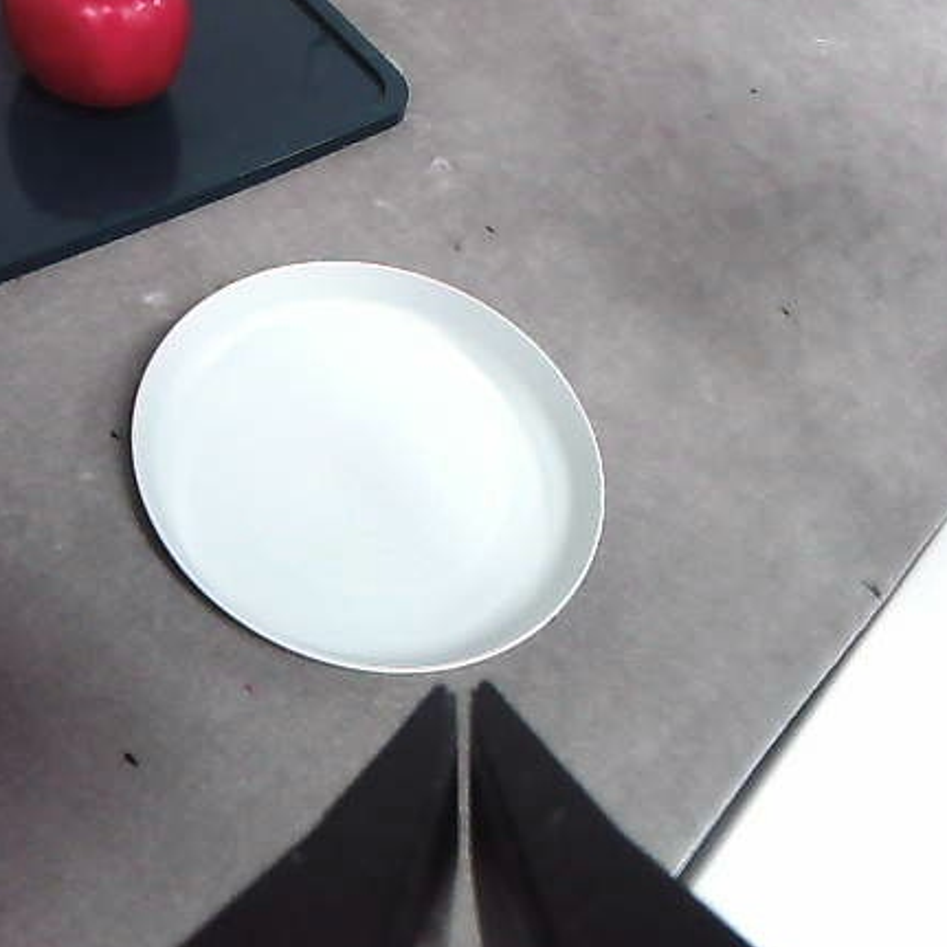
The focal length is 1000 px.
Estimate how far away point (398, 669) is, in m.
0.354
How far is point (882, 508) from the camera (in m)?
0.485
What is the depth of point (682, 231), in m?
0.549
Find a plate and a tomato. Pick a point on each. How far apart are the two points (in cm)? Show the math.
Plate: at (365, 464), depth ≈ 40.2 cm
Tomato: at (97, 23), depth ≈ 41.5 cm
Offset in the image plane ≈ 21.5 cm
Depth offset = 41.5 - 40.2 = 1.3 cm
Total distance = √(offset in the image plane² + depth offset²) = √(21.5² + 1.3²) = 21.5 cm
